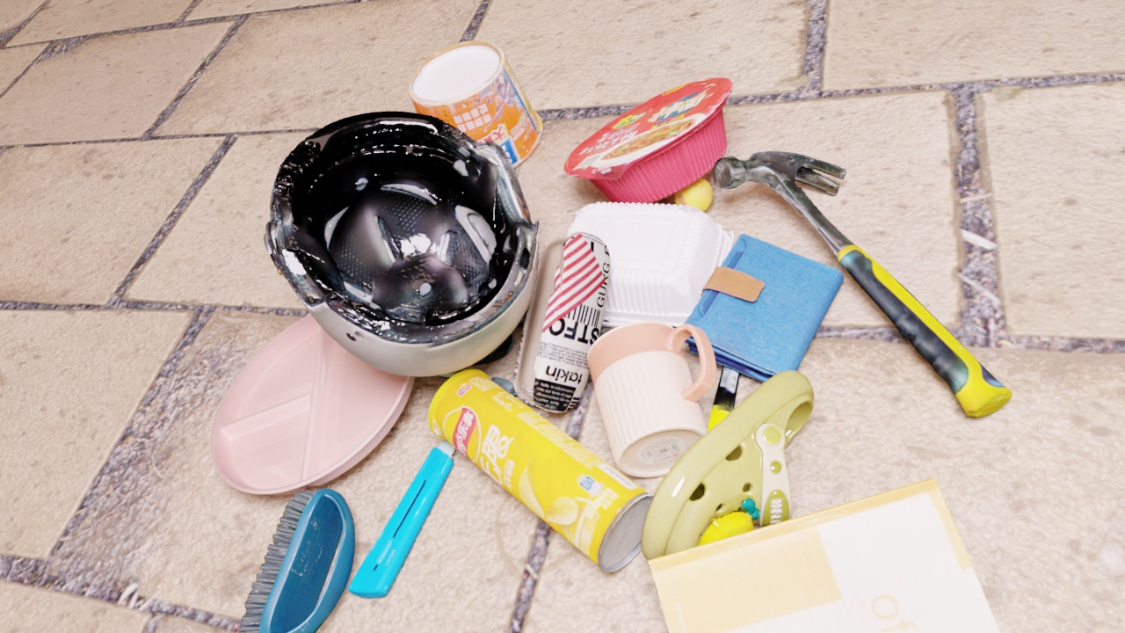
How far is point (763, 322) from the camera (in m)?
0.702
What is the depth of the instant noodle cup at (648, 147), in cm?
84.3
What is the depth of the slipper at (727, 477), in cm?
60.7
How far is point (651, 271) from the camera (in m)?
0.765
